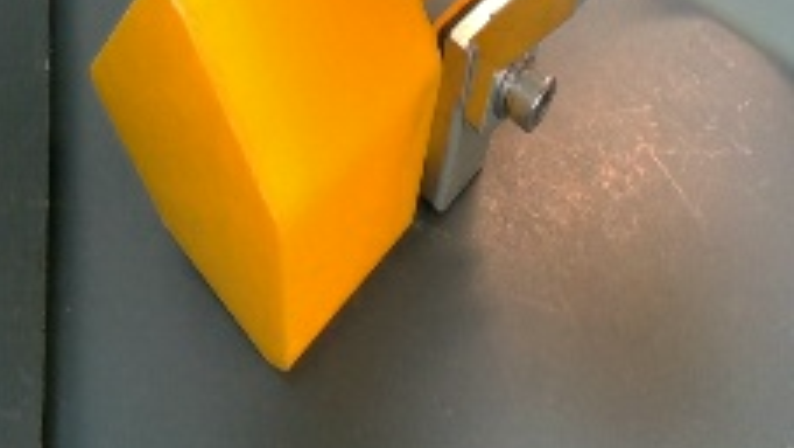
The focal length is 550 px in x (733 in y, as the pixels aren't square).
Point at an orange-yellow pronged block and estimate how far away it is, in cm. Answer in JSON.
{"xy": [271, 89], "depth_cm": 9.4}
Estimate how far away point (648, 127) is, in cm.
14.7
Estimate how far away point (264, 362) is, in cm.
12.3
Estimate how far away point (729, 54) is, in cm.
15.8
